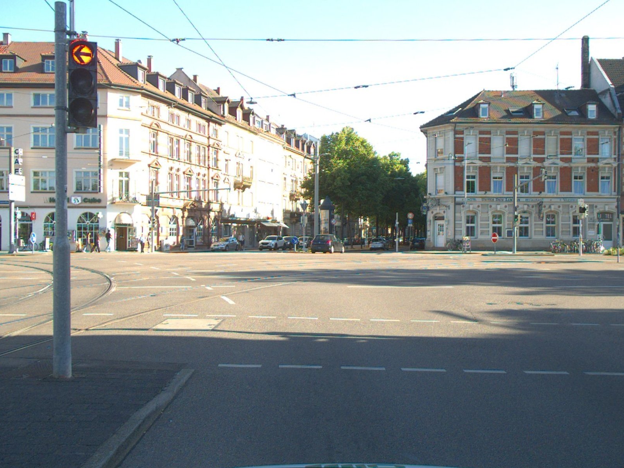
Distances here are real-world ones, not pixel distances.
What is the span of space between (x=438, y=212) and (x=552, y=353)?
5190 cm

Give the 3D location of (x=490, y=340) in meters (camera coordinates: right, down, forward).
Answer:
(2.51, 1.43, 8.84)

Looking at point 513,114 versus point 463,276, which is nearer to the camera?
point 463,276

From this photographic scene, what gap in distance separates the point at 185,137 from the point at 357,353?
63.0m

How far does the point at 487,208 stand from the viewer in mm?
57645

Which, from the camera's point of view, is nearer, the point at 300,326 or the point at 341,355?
the point at 341,355

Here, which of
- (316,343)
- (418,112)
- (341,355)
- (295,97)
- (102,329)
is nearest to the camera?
(341,355)

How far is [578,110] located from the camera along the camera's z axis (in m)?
59.0

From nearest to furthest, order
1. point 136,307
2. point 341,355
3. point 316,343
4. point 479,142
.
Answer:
point 341,355
point 316,343
point 136,307
point 479,142

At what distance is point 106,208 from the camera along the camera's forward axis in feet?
188

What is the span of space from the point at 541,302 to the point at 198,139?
61.2 metres

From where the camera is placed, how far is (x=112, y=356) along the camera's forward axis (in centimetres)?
727

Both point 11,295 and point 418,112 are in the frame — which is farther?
point 418,112

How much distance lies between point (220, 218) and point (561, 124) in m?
39.6

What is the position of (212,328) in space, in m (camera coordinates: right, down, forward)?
(-1.46, 1.31, 9.25)

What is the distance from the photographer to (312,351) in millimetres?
7858

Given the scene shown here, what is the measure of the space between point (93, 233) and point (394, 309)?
50.2 meters

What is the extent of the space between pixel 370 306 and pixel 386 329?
9.33ft

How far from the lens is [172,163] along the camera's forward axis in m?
65.4

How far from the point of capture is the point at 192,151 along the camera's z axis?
2750 inches

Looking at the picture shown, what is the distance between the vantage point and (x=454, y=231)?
189 feet

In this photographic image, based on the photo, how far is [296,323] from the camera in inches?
392

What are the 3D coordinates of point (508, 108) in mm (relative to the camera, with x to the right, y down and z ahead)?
(18626, -11303, 59222)
